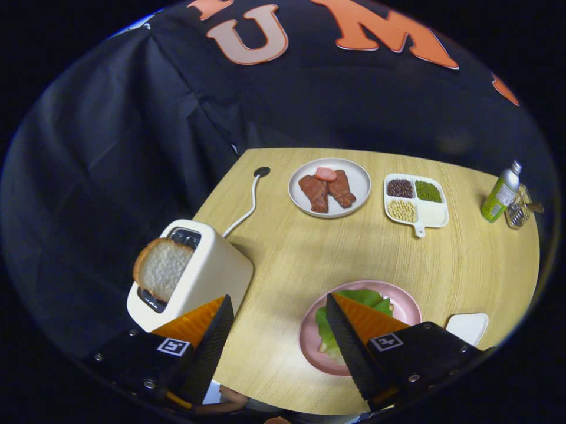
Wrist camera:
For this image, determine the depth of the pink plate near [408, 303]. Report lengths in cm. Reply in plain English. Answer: It's roughly 23.3 centimetres from the lens.
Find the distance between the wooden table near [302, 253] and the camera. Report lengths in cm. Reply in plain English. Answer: That's 39.0 centimetres.
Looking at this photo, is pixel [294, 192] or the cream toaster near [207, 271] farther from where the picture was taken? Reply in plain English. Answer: The more distant is pixel [294, 192].
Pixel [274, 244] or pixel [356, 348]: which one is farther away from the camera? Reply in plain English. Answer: Pixel [274, 244] is further.
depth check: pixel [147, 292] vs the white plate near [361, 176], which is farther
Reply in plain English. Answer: The white plate near [361, 176] is farther.
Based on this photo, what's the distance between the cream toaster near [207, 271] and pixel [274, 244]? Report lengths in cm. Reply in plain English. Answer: Straight line: 20.3 centimetres.
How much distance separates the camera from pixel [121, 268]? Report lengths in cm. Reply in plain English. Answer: I'd say 54.7 centimetres.
